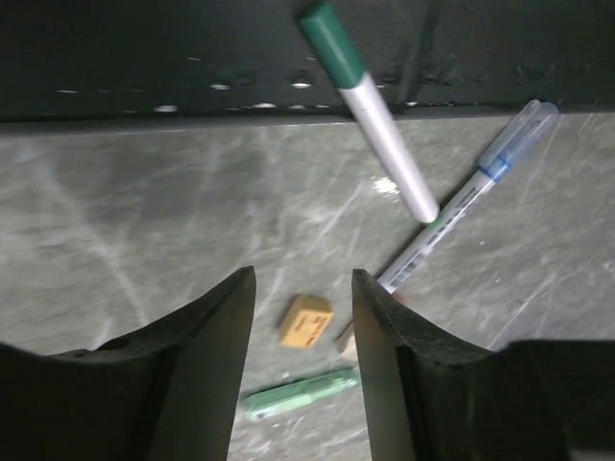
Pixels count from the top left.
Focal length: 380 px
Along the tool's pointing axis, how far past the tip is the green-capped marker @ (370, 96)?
2.2in
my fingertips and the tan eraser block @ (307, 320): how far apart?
3.1in
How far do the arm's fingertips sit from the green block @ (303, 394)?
6.1in
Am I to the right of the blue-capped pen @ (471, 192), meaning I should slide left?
no
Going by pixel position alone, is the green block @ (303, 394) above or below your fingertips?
below
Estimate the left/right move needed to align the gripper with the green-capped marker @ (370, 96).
right by 1.1in
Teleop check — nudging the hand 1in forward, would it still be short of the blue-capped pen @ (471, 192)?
yes
